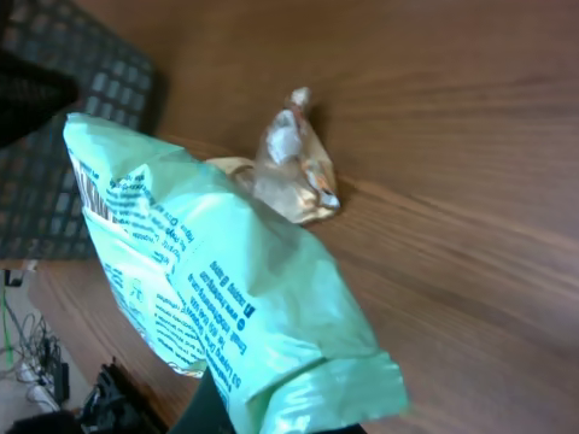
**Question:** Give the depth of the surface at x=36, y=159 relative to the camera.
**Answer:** 507 mm.

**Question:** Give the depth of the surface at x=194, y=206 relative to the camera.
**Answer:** 87 mm.

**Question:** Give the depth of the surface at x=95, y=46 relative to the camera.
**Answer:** 540 mm.

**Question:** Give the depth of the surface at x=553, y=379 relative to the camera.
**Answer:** 275 mm.

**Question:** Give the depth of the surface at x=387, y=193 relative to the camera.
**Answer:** 379 mm.

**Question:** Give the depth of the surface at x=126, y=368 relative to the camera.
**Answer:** 573 mm.

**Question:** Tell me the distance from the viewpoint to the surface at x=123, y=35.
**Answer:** 824 mm.

